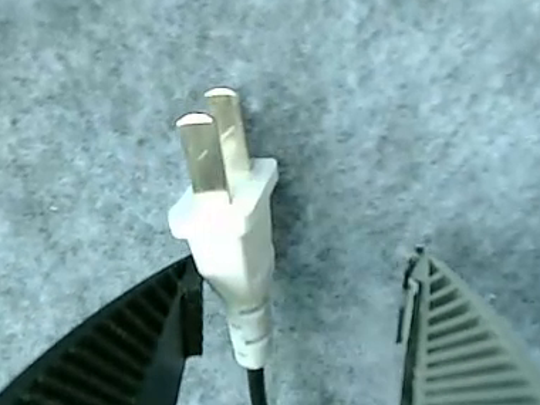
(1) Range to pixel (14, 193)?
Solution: Estimated at 12.8 cm.
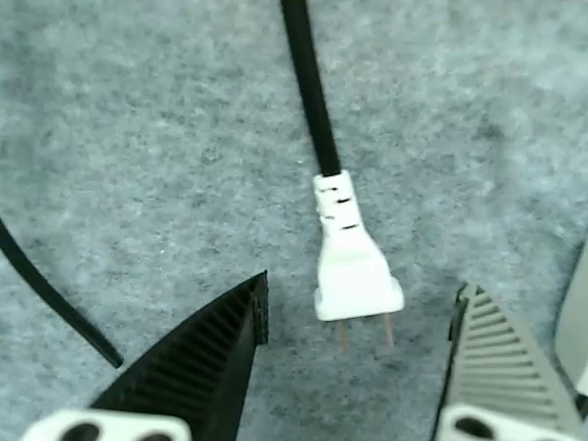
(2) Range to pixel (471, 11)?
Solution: Estimated at 9.8 cm.
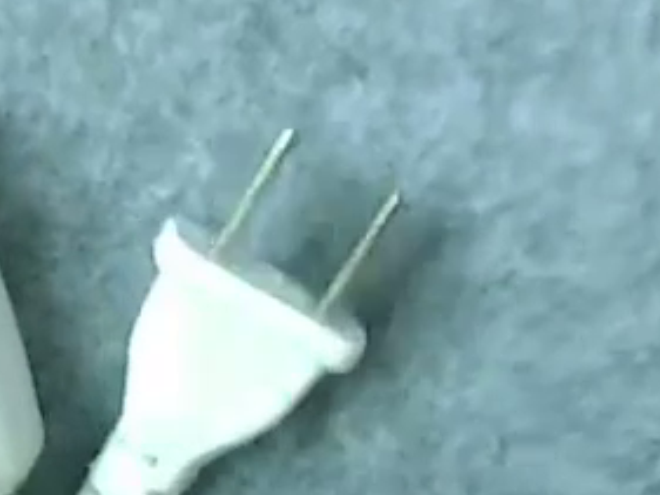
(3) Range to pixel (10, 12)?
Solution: Estimated at 13.6 cm.
